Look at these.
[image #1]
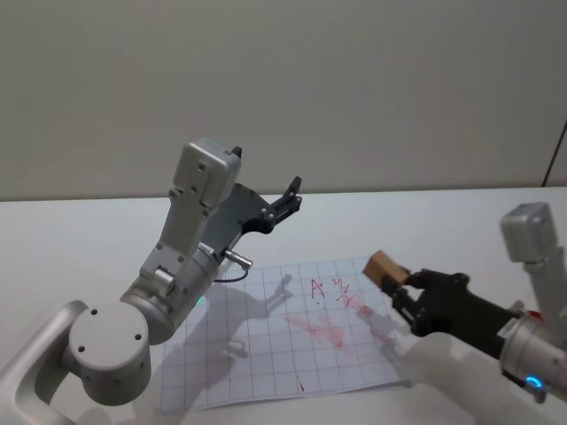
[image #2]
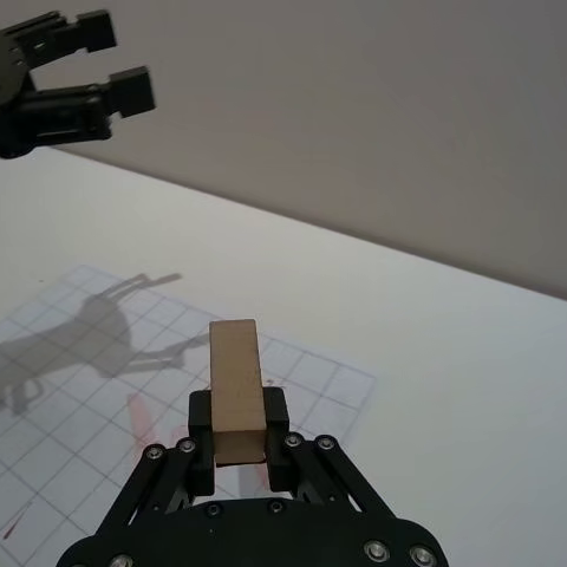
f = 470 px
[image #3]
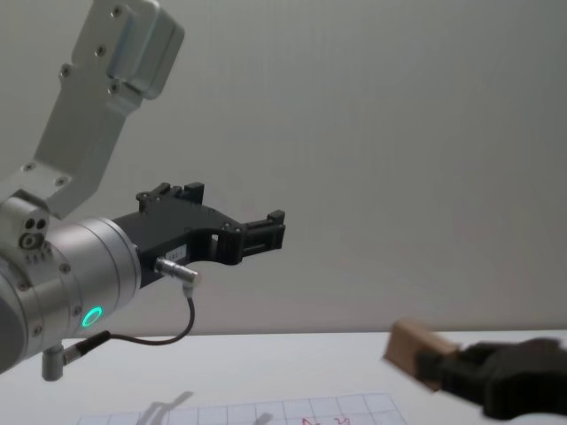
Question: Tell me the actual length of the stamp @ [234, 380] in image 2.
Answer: 5.1 centimetres

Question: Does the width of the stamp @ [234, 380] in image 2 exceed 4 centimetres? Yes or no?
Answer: No

